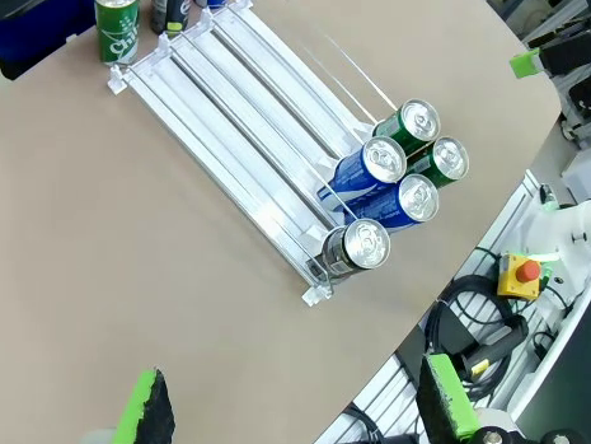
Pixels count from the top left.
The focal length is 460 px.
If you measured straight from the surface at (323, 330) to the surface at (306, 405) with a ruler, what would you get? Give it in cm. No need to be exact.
Around 10 cm.
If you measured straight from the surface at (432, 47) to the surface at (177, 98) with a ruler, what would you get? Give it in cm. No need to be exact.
Around 45 cm.
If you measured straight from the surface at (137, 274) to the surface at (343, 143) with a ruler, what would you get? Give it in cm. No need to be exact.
Around 32 cm.
